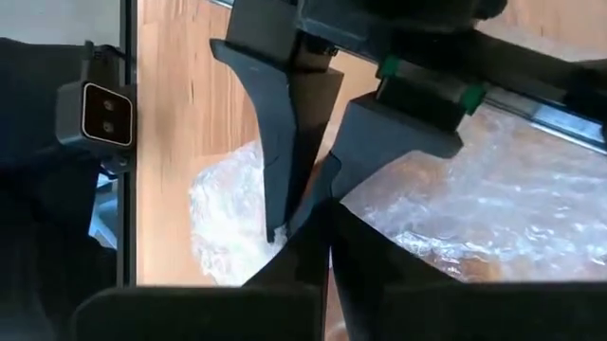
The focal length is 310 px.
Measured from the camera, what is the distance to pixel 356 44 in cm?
8.3

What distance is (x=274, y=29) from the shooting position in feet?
0.281

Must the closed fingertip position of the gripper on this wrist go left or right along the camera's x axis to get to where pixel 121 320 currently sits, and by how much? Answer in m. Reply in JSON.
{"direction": "left", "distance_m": 0.031}

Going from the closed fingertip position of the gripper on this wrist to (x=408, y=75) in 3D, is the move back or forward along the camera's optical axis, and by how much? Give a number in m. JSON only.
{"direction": "back", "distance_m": 0.025}

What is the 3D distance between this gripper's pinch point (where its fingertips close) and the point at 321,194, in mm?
11

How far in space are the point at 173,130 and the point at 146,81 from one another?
0.052 meters

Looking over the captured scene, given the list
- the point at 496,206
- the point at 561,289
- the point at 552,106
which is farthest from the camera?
the point at 496,206

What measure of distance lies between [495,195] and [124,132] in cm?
27.8

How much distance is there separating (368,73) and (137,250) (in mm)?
224

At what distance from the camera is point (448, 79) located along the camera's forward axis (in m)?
0.082

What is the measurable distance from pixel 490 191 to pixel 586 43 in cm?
11.2

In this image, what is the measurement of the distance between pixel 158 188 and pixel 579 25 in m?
0.316

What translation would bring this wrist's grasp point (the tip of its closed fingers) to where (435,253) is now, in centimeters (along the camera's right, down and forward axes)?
(7.5, 3.4, 8.7)

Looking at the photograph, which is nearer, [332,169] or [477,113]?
[332,169]

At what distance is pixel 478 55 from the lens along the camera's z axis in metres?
0.080

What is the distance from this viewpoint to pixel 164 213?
242mm

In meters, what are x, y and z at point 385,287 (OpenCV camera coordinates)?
(0.016, 0.022, 0.059)

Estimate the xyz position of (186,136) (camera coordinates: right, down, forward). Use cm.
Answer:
(-9.2, -2.8, 24.5)

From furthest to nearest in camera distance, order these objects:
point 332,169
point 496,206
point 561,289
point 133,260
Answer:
point 133,260
point 496,206
point 332,169
point 561,289

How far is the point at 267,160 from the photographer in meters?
0.109

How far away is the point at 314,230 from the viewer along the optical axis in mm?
84

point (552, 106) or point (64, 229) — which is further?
point (64, 229)

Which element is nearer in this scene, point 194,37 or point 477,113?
point 477,113

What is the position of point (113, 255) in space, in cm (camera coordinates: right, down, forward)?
(-15.4, 6.8, 24.9)

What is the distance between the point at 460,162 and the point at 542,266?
0.078 m

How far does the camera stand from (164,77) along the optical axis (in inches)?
10.09

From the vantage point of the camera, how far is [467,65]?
0.081 meters
